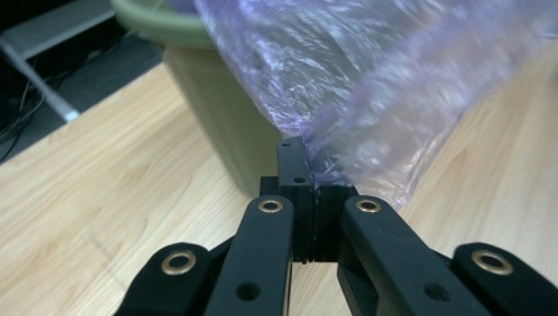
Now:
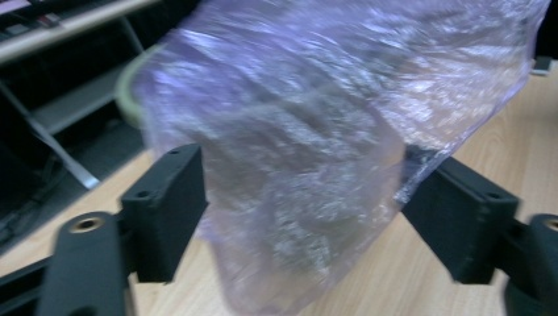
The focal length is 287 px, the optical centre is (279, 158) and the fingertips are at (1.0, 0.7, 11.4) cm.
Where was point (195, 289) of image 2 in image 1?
[190, 215]
